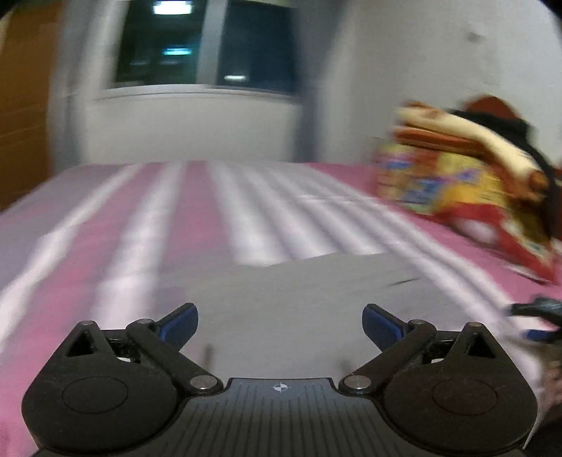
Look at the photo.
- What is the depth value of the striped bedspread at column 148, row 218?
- It's 51.2 cm away.
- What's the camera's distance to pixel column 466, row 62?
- 85.9 cm or so.
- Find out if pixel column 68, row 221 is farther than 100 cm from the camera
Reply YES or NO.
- NO
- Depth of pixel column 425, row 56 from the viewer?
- Roughly 110.3 cm from the viewpoint.
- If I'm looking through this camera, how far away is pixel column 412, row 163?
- Looks like 82.2 cm.
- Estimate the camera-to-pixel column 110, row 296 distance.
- Pixel column 110, row 296 sits about 28.5 cm away.
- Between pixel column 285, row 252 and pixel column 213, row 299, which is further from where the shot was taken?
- Probably pixel column 285, row 252.
